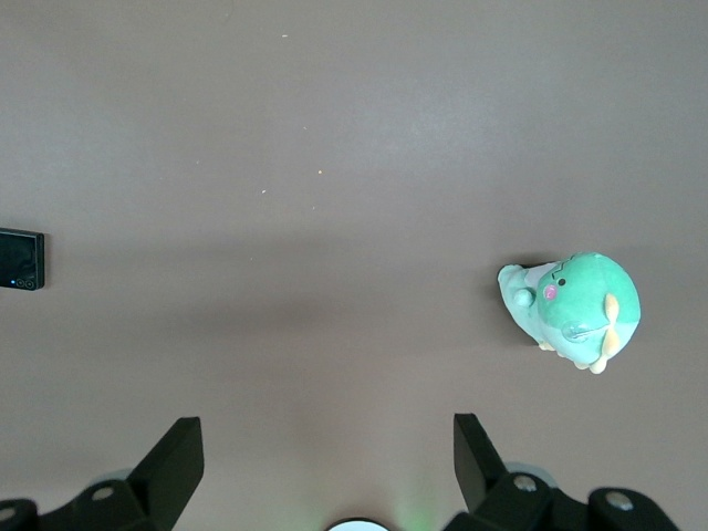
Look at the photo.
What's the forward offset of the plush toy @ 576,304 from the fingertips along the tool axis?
~11.0 inches
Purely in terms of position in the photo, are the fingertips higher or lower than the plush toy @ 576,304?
lower
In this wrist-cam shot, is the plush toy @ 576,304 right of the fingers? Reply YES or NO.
YES
